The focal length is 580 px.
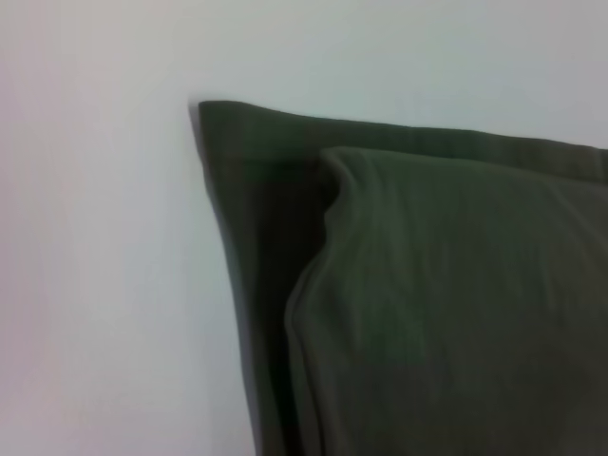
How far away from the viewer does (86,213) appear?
17.1cm

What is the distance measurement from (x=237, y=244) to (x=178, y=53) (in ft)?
0.23

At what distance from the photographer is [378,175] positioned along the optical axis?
0.22m

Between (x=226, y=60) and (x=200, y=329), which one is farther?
(x=226, y=60)

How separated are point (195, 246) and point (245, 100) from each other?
0.06 meters

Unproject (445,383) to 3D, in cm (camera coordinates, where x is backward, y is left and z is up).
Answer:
(-22.2, -5.6, -5.8)

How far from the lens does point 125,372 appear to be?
165 millimetres

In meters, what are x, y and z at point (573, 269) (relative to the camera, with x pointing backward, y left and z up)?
(-0.279, -0.132, -0.018)

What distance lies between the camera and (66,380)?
0.16 meters

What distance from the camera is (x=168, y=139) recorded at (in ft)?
0.63

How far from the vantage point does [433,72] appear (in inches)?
10.71

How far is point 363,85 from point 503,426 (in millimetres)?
151

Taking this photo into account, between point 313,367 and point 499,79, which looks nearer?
point 313,367

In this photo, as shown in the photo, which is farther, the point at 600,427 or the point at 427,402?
the point at 600,427

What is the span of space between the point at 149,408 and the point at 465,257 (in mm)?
143

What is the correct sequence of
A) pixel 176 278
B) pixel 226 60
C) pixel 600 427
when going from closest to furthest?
pixel 176 278
pixel 226 60
pixel 600 427

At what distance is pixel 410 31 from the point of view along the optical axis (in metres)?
0.27

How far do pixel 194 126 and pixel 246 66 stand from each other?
35 millimetres

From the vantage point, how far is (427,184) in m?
0.24

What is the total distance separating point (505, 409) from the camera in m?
0.24

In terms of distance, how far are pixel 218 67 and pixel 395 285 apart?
10.3 centimetres

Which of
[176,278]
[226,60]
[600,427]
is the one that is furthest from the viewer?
[600,427]

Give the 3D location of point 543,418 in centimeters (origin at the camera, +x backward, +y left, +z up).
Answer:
(-24.7, -10.4, -7.9)
